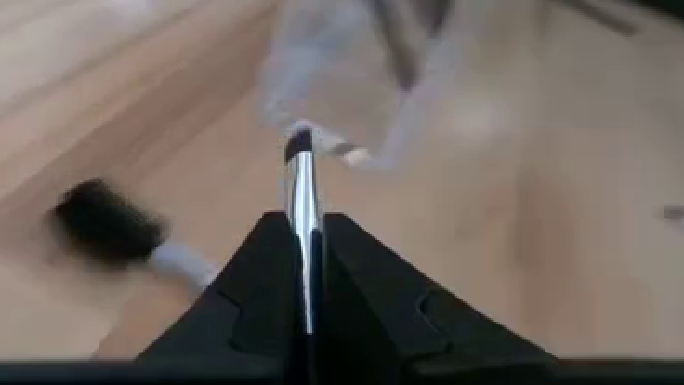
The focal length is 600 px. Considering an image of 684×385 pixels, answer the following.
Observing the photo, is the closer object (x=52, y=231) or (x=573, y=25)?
(x=52, y=231)

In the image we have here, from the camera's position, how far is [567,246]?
0.227 metres

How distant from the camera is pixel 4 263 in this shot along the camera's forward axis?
135 mm

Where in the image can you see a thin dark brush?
[302,199]

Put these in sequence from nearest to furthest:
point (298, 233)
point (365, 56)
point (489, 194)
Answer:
point (298, 233), point (489, 194), point (365, 56)

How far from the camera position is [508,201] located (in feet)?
0.773

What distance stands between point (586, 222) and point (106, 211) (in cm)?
17.9

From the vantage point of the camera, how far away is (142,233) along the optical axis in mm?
153

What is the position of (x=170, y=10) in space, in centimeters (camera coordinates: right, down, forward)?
(-7.7, -8.2, 25.7)

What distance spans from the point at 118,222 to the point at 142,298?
2.2 cm

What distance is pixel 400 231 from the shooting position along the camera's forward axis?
0.200 metres

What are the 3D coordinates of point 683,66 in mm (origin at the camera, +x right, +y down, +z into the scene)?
(237, -90, 454)

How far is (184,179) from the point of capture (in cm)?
18.0

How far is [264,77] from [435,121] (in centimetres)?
7.6

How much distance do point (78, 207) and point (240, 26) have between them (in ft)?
0.471

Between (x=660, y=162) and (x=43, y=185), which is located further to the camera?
(x=660, y=162)

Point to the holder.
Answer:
(396,45)

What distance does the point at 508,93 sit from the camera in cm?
31.2

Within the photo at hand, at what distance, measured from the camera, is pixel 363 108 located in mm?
249
